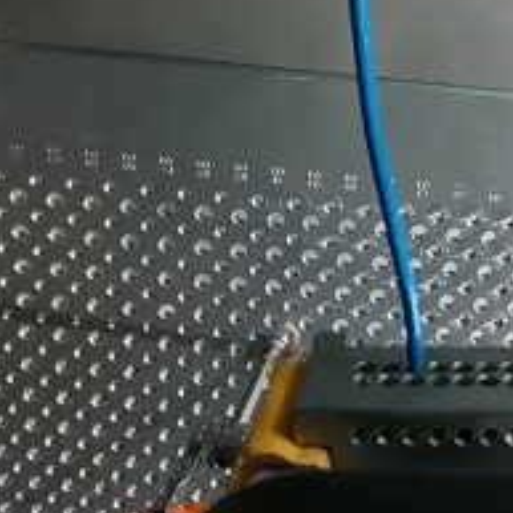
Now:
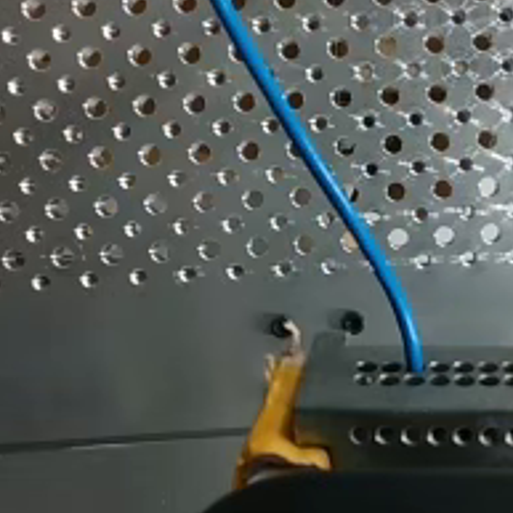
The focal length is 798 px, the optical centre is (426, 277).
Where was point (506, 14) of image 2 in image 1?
out of view
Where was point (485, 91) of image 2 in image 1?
out of view
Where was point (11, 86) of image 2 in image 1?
out of view
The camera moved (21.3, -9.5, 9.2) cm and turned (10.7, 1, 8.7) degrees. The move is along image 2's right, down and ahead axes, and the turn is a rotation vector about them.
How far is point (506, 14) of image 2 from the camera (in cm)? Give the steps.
In image 1: out of view, so can't triangulate
Depth ≈ 33.5 cm
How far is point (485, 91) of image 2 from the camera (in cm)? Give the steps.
In image 1: out of view, so can't triangulate
Depth ≈ 34.0 cm
